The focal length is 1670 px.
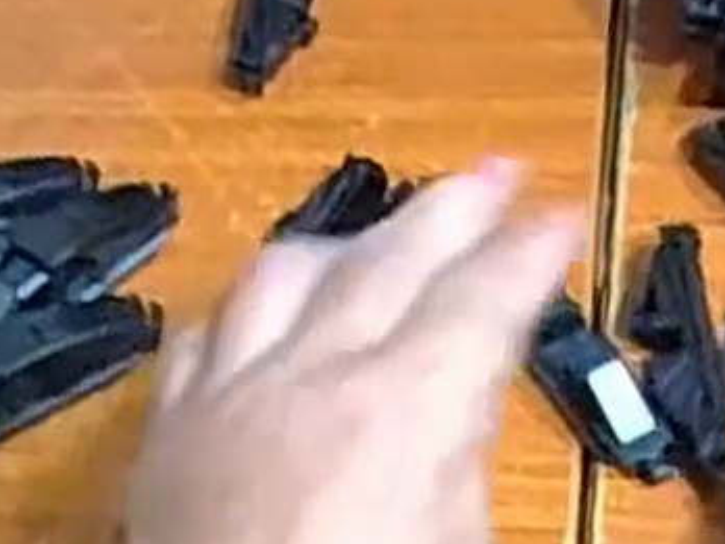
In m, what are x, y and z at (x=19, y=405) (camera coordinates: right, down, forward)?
(-0.090, 0.035, 0.449)

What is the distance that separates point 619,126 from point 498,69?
0.049 metres

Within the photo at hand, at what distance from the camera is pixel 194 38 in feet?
1.827

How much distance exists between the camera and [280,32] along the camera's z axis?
520mm

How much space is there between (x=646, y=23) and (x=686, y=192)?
75 millimetres

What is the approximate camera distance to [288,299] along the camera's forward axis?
1.160 ft

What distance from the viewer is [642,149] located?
19.16 inches

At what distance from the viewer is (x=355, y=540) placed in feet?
1.013

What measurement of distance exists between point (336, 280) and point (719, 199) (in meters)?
0.155

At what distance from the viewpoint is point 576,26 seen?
529 mm

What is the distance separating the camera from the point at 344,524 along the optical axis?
1.017 ft

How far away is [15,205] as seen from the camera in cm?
48.1

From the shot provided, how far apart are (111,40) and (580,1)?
156mm

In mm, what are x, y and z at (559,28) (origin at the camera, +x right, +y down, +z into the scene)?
(63, -77, 530)

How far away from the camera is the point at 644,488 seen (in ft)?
1.332

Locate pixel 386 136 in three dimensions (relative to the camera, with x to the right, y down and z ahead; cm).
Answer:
(0.8, -4.1, 50.9)

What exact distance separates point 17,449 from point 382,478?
165 millimetres

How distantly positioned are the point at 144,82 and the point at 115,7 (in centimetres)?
4.5
